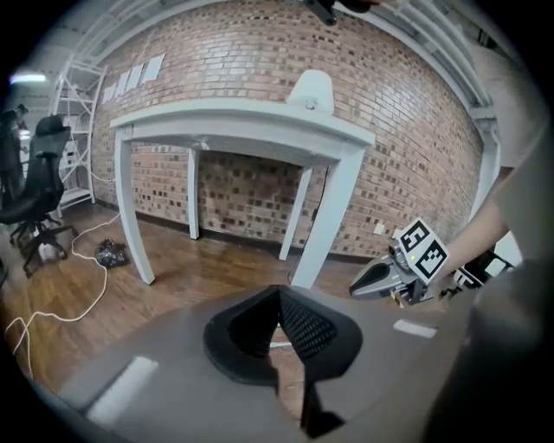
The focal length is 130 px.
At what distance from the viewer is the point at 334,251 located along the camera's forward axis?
1.047 meters

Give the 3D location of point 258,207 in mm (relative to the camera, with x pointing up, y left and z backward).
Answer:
(100, 130, -920)

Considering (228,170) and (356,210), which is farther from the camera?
(356,210)

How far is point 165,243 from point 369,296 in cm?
119.6

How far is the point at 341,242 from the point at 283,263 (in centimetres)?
51.2

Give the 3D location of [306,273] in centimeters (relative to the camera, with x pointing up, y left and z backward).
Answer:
(-16.2, -9.3, -37.8)

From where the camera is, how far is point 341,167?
0.875 feet

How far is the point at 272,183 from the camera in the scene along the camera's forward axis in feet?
2.815

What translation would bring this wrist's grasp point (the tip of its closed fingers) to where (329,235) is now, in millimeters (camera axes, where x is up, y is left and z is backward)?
(14, -132, -222)

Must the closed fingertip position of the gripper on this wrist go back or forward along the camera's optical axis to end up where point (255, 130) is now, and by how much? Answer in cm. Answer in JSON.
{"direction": "forward", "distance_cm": 13.6}

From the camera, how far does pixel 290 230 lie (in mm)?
886

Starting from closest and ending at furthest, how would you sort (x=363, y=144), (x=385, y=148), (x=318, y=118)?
(x=318, y=118) < (x=363, y=144) < (x=385, y=148)

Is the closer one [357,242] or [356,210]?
[356,210]

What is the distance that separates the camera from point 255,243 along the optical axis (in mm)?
1022

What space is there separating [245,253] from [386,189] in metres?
1.221

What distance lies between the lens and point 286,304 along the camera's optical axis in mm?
91

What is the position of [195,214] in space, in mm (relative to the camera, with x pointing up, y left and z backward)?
(53, 612, -890)

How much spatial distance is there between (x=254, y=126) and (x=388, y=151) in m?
1.067

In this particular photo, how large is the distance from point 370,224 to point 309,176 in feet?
2.246

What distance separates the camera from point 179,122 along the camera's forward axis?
0.230 meters

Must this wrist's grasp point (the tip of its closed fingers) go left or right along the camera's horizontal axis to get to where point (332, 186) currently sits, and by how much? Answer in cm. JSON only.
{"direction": "right", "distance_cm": 12.5}

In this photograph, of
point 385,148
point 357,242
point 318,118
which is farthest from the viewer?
point 357,242

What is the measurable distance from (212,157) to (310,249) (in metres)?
0.868

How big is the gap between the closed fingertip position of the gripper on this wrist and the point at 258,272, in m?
0.762

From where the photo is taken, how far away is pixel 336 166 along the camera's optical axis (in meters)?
0.281

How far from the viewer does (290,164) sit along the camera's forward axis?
810mm

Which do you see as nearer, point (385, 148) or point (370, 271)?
point (370, 271)
